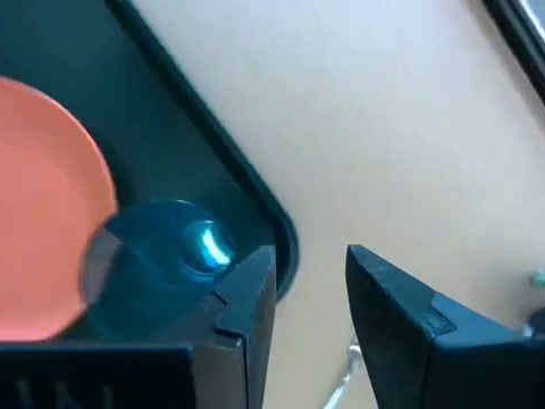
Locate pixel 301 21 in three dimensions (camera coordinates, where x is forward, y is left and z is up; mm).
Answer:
(428, -34, 214)

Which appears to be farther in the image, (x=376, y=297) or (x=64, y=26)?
(x=64, y=26)

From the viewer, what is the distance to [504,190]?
39.8 cm

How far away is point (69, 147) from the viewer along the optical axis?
36.9cm

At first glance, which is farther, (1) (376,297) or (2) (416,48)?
(2) (416,48)

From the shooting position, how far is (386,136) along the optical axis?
40.8 centimetres

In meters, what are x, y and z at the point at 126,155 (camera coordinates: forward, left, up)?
(0.401, 0.156, 0.053)

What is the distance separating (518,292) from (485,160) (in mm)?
146

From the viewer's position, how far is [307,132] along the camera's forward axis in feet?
1.344

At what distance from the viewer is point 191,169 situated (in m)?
0.399

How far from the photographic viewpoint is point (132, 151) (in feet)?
1.315

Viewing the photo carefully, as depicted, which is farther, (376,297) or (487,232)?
(487,232)

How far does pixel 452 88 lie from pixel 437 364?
0.427 m

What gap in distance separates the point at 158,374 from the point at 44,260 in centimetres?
38.9

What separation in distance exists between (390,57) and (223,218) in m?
0.264

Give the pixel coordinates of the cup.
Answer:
(157, 268)

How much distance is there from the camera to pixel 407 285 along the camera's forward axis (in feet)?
0.259

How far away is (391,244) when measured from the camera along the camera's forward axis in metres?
0.394
